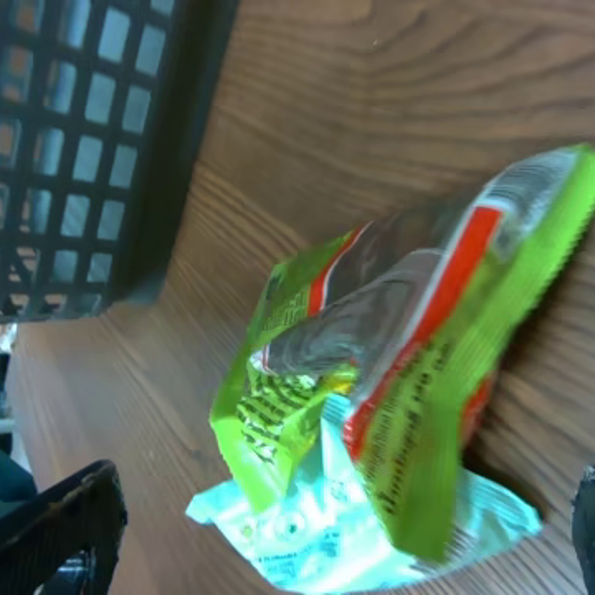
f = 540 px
I'm aiming for the packet near (392, 308): left or right from here? -> right
Going 0.1 m along the direction the fingers point: short of the packet near (392, 308) still? -> No.
